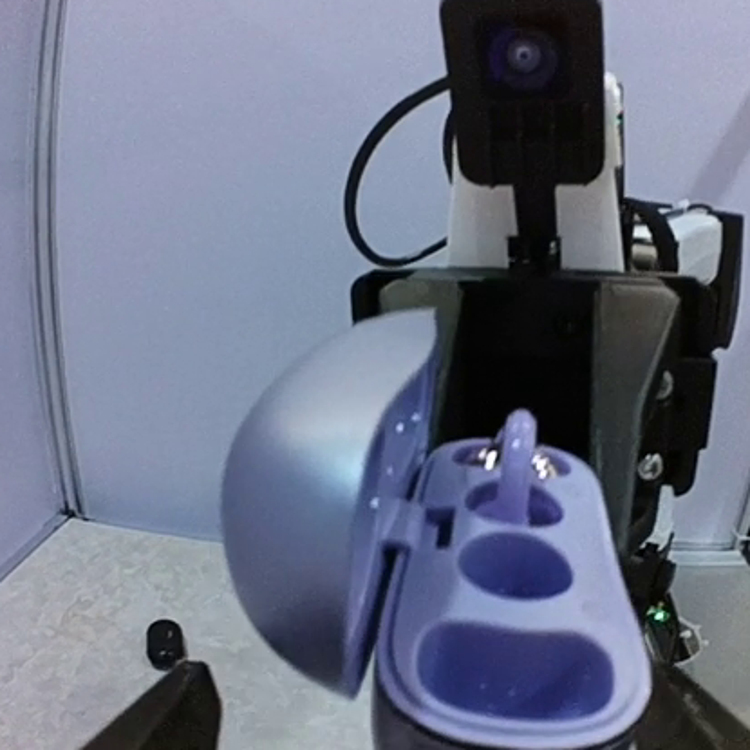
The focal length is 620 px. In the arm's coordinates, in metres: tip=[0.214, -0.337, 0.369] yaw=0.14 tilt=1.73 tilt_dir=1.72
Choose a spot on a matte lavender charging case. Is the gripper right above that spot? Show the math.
Matte lavender charging case: at (447, 568)
Going straight down, the gripper lands at: (425, 702)
Error right in the picture ≈ -0.001 m
Error up in the picture ≈ -0.018 m (measured in the arm's xy plane; from this camera angle, the point appears above the landing spot)
Picture right, in the arm's axes = (cos(yaw), sin(yaw)) = (cos(0.14), sin(0.14)) = (0.990, 0.140)
Picture up, in the arm's axes = (-sin(yaw), cos(yaw)) = (-0.140, 0.990)
Move = error right · picture right + error up · picture up = -0.001 · (0.990, 0.140) + (-0.018) · (-0.140, 0.990) = (0.002, -0.018) m
New position = tip + move = (0.214, -0.337) + (0.002, -0.018) = (0.216, -0.355) m
Length of the move = √(0.002² + (-0.018)²) = 0.018 m
Lined up (within 0.02 m)? 0.018 < 0.02, so yes
